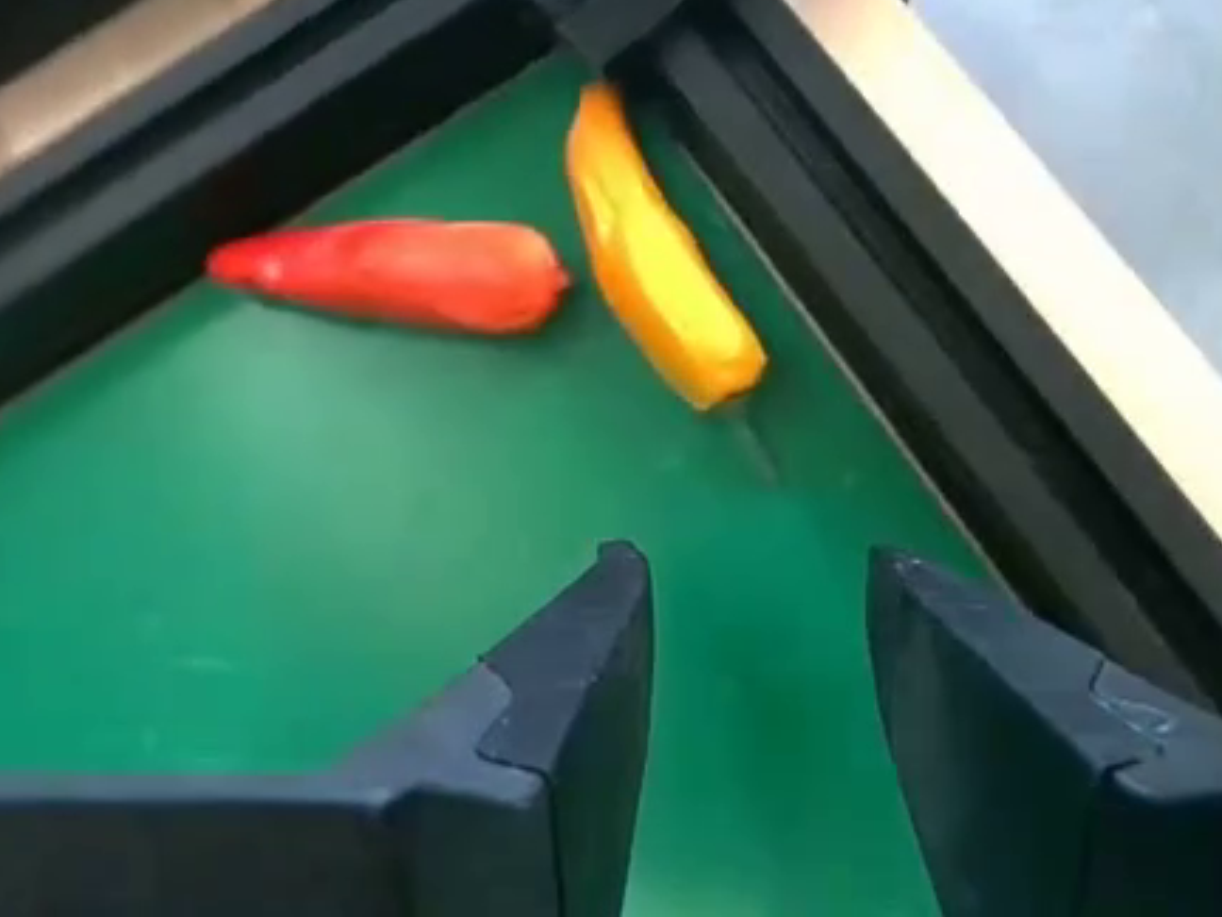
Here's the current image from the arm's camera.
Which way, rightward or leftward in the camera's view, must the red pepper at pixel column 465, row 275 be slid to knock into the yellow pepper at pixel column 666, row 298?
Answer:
rightward
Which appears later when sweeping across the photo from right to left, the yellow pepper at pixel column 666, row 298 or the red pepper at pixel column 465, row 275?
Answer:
the red pepper
